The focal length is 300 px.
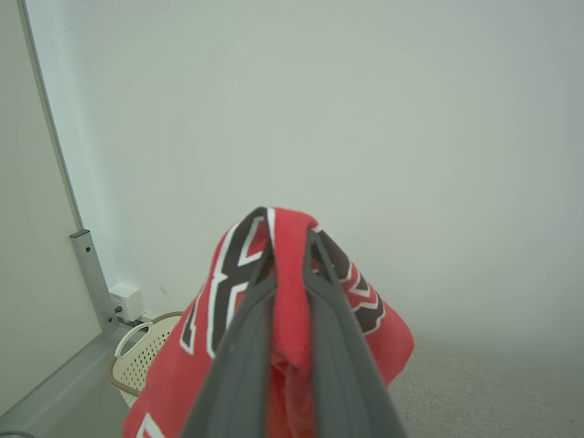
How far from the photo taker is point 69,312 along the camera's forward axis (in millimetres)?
708

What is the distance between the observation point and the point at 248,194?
1.906 feet

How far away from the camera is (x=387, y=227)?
49.4 centimetres

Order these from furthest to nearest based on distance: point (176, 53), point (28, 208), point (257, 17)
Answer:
1. point (28, 208)
2. point (176, 53)
3. point (257, 17)

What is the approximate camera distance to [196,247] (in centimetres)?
67.6

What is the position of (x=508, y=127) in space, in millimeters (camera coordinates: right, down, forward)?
(285, -121, 388)

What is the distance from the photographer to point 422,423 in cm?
28.0

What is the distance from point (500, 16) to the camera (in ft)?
1.161

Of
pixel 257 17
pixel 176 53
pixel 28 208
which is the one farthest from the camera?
pixel 28 208

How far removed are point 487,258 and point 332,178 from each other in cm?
26.5

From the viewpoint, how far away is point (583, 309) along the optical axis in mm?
418

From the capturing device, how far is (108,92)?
2.112 ft

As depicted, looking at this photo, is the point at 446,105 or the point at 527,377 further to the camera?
the point at 446,105

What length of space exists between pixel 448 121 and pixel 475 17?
131 mm

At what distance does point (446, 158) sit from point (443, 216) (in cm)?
8.7

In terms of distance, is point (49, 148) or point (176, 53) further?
point (49, 148)

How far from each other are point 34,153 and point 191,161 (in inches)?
13.82

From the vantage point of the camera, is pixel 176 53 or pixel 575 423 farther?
pixel 176 53

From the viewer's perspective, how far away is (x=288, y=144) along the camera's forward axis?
20.32 inches

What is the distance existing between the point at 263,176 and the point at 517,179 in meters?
0.393

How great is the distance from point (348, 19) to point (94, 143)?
25.36 inches

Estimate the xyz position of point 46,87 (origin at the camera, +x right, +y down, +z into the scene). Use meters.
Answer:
(-0.548, -0.293, 0.624)

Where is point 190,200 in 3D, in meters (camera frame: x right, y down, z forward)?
(-0.221, -0.041, 0.641)
